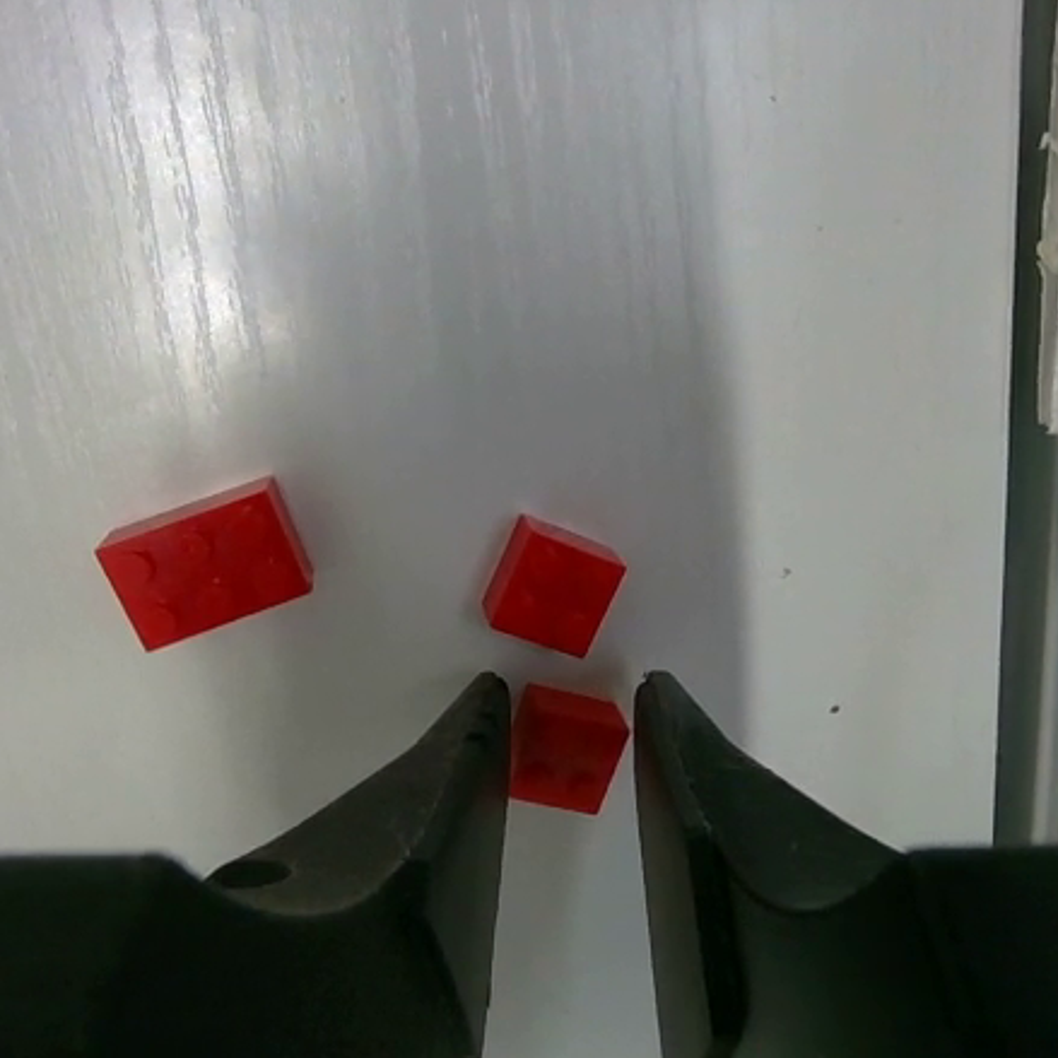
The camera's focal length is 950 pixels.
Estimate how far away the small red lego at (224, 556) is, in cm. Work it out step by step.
True size ≈ 2.5 cm
Opposite edges: (119, 596), (295, 531)
Size in pixels = √((295 − 119)² + (596 − 531)²) = 188 px
Distance from the camera = focal length × true size ÷ size in pixels = 950 × 2.5 ÷ 188 = 12.6 cm
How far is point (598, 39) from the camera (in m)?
0.126
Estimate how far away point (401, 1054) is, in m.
0.063
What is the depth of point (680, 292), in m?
0.139
